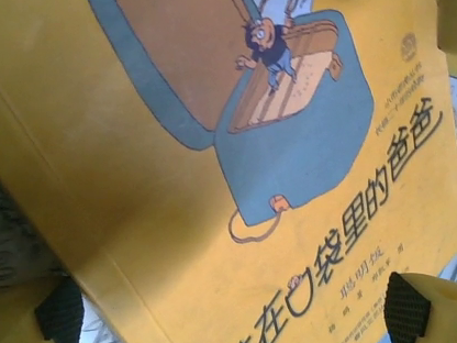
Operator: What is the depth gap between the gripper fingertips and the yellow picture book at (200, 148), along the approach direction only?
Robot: About 0.018 metres
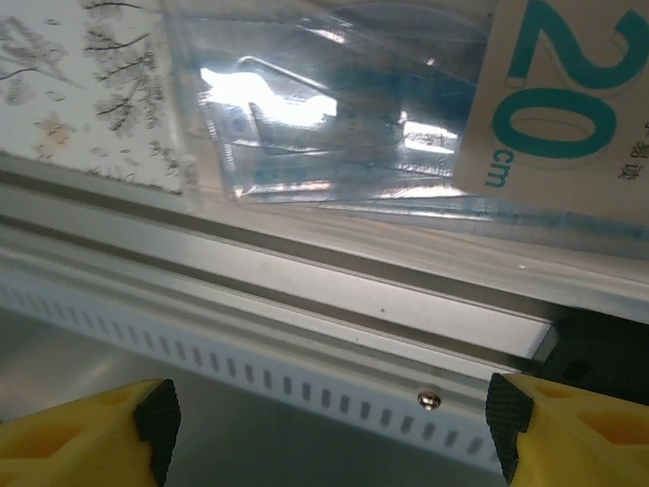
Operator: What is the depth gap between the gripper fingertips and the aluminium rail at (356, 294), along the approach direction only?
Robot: About 0.066 metres
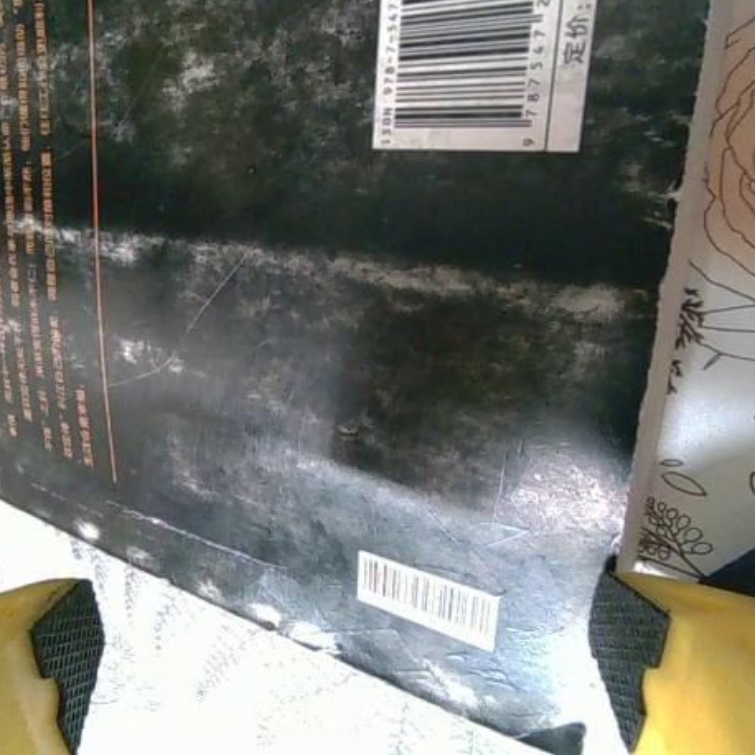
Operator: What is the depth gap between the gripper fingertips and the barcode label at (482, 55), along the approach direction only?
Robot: About 0.025 metres
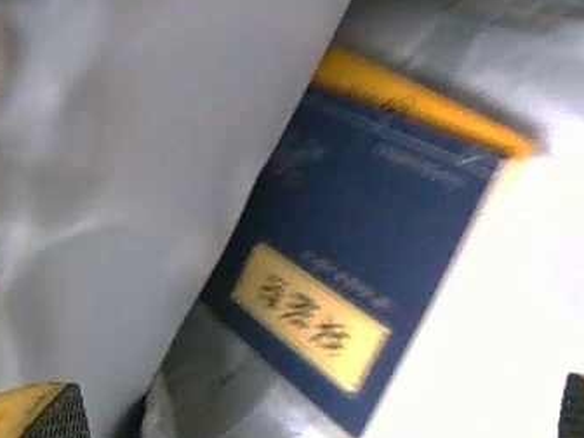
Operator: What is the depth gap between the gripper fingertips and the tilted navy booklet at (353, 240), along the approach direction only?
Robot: About 0.187 metres
